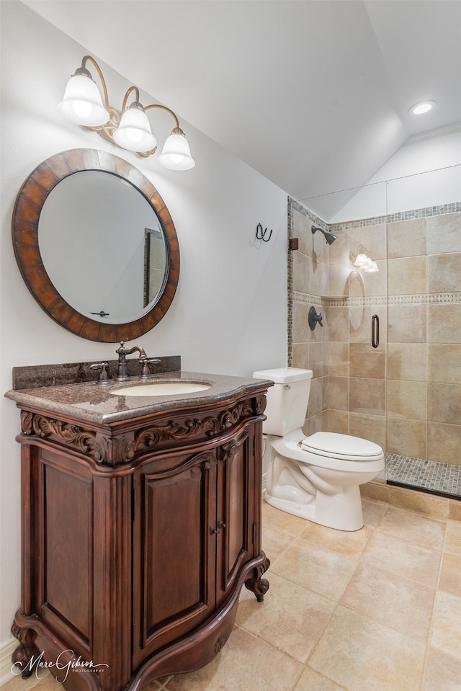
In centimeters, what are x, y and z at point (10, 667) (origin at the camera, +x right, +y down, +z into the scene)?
(-71, 104, 117)

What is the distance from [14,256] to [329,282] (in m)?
2.58

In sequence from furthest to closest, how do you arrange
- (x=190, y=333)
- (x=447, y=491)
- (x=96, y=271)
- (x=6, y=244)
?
(x=447, y=491) → (x=190, y=333) → (x=96, y=271) → (x=6, y=244)

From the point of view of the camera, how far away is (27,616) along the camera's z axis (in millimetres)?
1188

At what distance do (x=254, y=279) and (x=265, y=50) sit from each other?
1.15 metres

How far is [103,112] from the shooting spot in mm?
1281

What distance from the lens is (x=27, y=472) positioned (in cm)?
119

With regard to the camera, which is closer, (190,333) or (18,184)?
(18,184)

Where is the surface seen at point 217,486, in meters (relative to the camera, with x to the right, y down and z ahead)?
(-0.04, 0.46, 1.19)

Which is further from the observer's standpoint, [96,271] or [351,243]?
[351,243]

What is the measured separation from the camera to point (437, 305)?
280cm

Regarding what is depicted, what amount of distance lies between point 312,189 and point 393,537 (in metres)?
2.43

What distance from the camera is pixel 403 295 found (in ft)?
9.59

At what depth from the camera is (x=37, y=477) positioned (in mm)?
1187

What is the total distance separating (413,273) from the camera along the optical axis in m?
2.88

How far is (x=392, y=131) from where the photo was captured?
273cm

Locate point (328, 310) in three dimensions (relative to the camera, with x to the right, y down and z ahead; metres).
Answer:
(0.86, -0.31, 3.22)

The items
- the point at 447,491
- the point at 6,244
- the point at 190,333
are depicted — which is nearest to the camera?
the point at 6,244

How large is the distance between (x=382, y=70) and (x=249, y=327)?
1698 mm

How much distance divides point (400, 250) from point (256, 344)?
1512mm

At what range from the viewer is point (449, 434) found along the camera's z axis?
2752 mm

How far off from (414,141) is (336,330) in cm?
164

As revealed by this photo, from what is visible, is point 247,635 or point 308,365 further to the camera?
point 308,365
